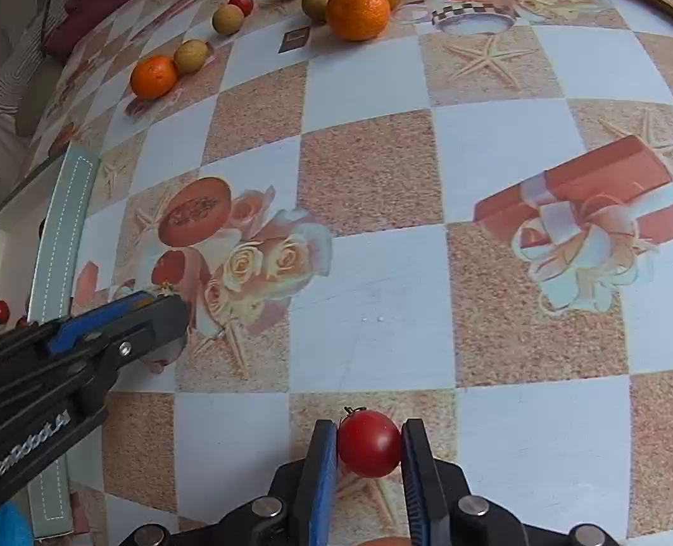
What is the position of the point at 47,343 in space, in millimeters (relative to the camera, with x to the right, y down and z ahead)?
(-132, 25, 139)

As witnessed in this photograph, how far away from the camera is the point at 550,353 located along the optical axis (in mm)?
121

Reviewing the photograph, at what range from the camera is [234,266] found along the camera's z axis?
0.597 feet

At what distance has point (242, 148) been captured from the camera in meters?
0.207

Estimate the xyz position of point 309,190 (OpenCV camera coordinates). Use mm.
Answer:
(-13, -39, 180)

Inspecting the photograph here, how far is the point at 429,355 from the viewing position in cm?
13.7

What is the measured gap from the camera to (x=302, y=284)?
0.165 metres

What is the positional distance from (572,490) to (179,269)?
20.6 centimetres

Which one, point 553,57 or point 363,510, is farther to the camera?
point 553,57

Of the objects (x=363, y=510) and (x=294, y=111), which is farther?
(x=294, y=111)

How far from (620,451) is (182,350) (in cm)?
19.6

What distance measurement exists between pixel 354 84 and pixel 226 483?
20.7 cm

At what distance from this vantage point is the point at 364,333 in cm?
14.8

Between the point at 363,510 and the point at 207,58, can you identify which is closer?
the point at 363,510

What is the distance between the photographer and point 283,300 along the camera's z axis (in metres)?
0.166

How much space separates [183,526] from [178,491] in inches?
0.72

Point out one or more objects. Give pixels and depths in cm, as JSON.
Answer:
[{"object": "red cherry tomato", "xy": [369, 444], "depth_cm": 10.7}]

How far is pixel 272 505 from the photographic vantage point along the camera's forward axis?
71mm
